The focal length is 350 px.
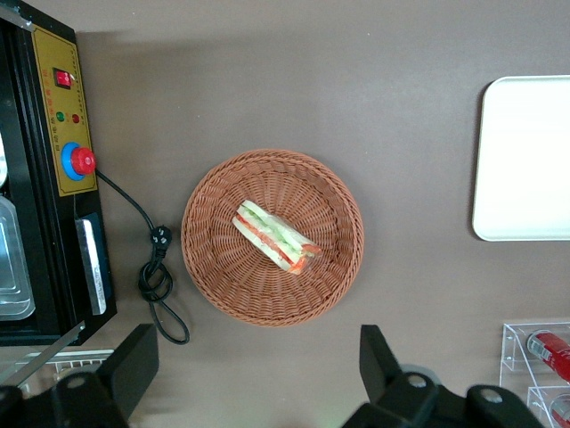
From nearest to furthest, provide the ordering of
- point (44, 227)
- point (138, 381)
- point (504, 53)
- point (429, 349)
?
1. point (138, 381)
2. point (44, 227)
3. point (504, 53)
4. point (429, 349)

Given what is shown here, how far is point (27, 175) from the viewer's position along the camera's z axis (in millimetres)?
436

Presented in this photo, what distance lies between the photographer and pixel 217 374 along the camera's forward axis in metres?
0.663

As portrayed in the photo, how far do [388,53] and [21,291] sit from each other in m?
0.656

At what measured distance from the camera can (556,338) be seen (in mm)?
606

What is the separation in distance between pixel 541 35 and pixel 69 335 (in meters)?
0.832

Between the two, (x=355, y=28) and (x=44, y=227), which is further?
(x=355, y=28)

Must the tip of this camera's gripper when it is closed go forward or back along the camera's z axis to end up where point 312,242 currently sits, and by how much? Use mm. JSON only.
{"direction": "forward", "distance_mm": 373}

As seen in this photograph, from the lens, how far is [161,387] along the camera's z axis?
672 millimetres

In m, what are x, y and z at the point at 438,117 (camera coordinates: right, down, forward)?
(0.246, -0.165, 0.560)

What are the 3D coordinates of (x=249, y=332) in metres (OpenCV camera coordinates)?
(-0.070, 0.211, 0.644)

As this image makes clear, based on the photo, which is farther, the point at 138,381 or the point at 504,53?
the point at 504,53

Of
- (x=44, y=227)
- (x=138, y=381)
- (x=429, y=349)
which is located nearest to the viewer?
(x=138, y=381)

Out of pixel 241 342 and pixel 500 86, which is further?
pixel 241 342

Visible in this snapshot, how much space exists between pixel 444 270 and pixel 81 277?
1.948ft

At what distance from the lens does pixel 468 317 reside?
2.049 feet

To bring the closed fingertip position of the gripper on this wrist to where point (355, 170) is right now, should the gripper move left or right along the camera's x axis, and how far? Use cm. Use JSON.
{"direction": "right", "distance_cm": 12.7}

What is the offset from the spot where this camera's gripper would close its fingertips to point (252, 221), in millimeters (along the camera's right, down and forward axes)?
(-42, -48, 374)

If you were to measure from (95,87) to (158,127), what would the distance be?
4.74 inches

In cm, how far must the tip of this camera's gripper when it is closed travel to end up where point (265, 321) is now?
43.5

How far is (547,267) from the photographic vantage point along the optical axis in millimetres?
602

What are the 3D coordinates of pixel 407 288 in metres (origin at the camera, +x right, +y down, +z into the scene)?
(0.215, 0.125, 0.618)

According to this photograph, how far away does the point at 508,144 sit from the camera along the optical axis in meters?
0.562

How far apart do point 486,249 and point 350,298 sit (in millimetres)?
252

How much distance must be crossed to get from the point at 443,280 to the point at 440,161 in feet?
0.687

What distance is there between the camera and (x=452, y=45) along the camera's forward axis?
21.19 inches

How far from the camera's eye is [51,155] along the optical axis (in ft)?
1.513
